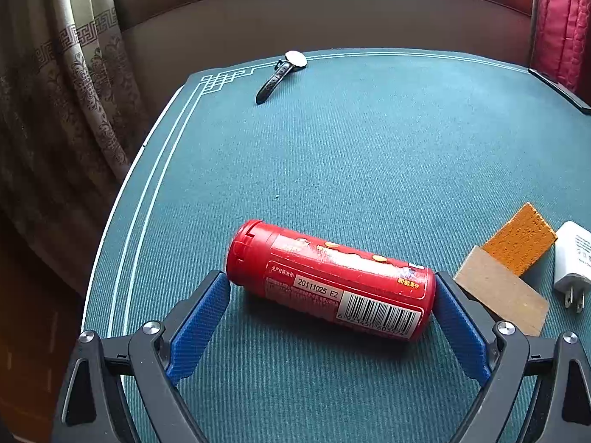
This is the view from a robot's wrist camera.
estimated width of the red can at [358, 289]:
3.1 centimeters.
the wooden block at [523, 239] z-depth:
11.4 centimeters.
